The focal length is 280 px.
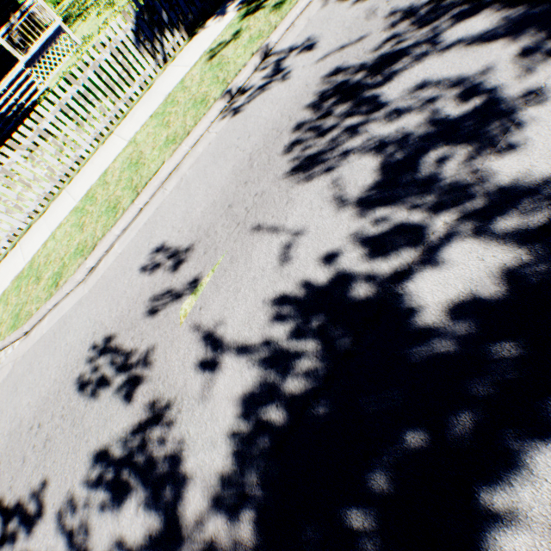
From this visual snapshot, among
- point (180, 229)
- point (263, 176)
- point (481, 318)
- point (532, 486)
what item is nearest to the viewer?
point (532, 486)

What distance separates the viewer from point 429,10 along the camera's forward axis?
12.3ft

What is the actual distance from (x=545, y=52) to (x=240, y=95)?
4213 millimetres

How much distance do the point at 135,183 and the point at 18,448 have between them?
14.6 ft

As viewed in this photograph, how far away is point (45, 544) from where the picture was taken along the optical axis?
2.99 m

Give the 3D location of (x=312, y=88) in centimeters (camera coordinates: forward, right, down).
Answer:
(420, 56, -286)

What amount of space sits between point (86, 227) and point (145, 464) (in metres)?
4.48

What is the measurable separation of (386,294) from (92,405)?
3800mm

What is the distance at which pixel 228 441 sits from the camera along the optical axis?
258 centimetres

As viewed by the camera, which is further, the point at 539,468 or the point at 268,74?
the point at 268,74

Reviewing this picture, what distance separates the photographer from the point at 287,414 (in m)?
2.44

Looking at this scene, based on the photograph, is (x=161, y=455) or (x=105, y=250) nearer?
(x=161, y=455)

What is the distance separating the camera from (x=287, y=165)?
374 cm

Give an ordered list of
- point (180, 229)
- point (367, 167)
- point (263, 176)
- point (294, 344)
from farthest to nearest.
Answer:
point (180, 229) > point (263, 176) > point (367, 167) > point (294, 344)

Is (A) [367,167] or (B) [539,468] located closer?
(B) [539,468]

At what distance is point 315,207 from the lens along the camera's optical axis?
325cm

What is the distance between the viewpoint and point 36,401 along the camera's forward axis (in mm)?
4027

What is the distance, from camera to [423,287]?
93.4 inches

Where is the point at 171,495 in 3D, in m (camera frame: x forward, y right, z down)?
(2.61, -0.98, 2.08)

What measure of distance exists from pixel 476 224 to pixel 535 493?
191 cm

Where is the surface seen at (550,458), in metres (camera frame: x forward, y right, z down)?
(1.67, 1.67, 1.11)

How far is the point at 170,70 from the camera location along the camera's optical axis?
680 centimetres

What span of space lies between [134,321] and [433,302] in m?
3.65
